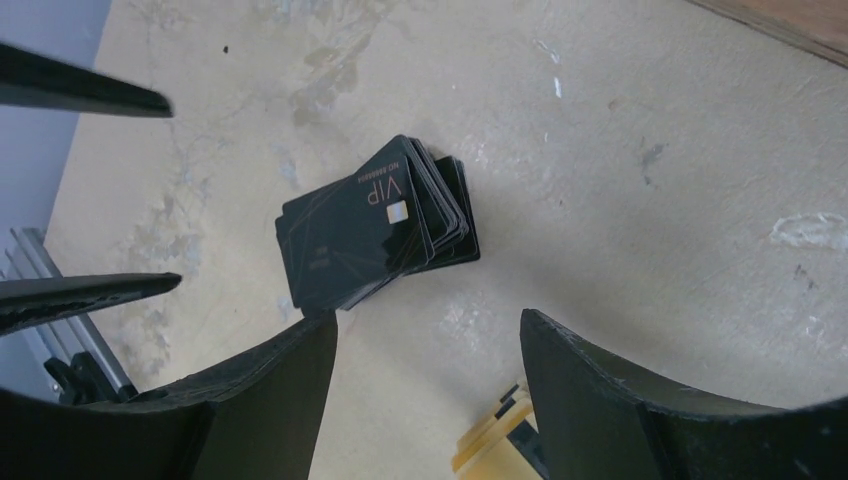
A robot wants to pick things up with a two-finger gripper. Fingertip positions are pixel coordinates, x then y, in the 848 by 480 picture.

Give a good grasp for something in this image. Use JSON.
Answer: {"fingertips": [[362, 159], [400, 314]]}

